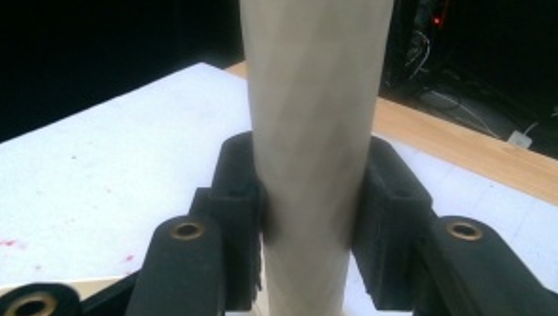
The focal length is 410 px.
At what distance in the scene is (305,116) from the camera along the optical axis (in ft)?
0.231

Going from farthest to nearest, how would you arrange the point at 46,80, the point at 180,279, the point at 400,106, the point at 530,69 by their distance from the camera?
the point at 530,69 > the point at 46,80 > the point at 400,106 > the point at 180,279

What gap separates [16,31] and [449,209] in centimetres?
91.5

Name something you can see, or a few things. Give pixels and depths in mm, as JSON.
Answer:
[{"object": "pale brush handle", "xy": [314, 118], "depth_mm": 70}]

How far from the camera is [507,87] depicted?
158.7 centimetres

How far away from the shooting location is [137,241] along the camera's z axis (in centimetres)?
26.3

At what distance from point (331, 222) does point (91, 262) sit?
0.212 m

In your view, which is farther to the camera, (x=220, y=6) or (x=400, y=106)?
(x=220, y=6)

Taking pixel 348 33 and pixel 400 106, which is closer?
pixel 348 33

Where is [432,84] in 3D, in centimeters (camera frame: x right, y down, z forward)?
(67.7, -32.7, 182.9)

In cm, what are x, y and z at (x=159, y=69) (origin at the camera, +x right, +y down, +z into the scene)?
(-34.1, -25.4, 116.5)

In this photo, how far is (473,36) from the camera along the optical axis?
5.383ft

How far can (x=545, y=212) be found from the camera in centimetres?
29.4

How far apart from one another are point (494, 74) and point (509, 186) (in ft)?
4.926

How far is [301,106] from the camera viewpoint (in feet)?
0.228

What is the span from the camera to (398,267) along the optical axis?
80 mm

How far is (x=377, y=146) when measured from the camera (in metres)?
0.096

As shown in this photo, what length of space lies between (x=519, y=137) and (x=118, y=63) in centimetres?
139.5
